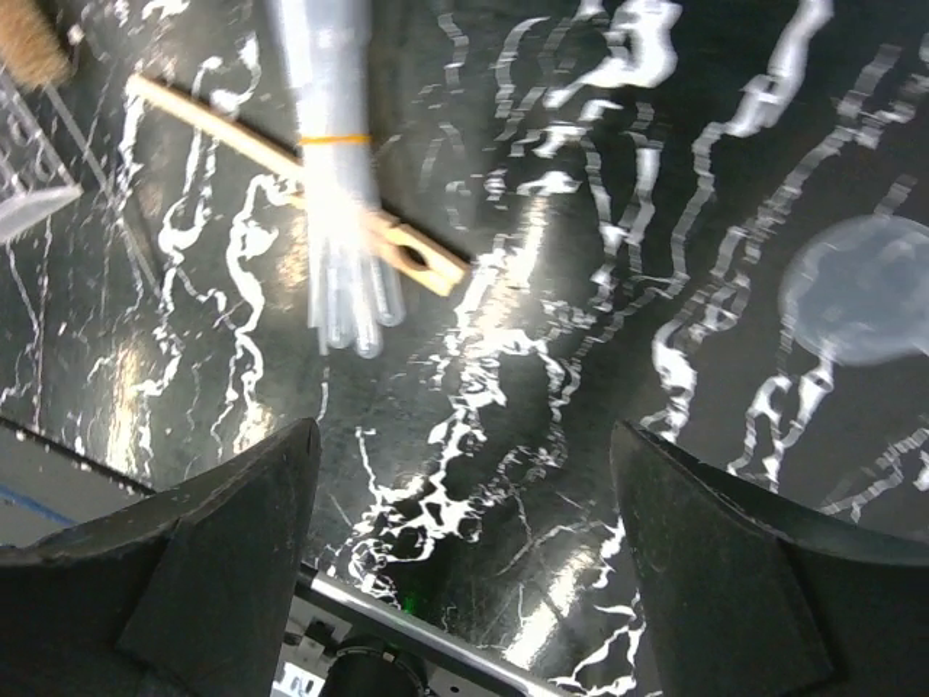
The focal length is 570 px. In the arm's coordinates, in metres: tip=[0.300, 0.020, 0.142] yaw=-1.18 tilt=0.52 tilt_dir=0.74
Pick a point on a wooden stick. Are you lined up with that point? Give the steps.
Wooden stick: pixel (401, 246)
Going straight down, the gripper lands at: (521, 293)
Error right in the picture ≈ -0.055 m
Error up in the picture ≈ 0.022 m
Picture right, in the arm's axes = (cos(yaw), sin(yaw)) = (cos(-1.18), sin(-1.18)) = (0.381, -0.925)
Picture up, in the arm's axes = (-sin(yaw), cos(yaw)) = (0.925, 0.381)
Move = error right × picture right + error up × picture up = -0.055 × (0.381, -0.925) + 0.022 × (0.925, 0.381) = (-0.001, 0.059) m
New position = tip + move = (0.300, 0.020) + (-0.001, 0.059) = (0.299, 0.079) m
Distance to move = √((-0.001)² + 0.059²) = 0.059 m
Lined up (within 0.02 m)? 0.059 ≥ 0.02, so no
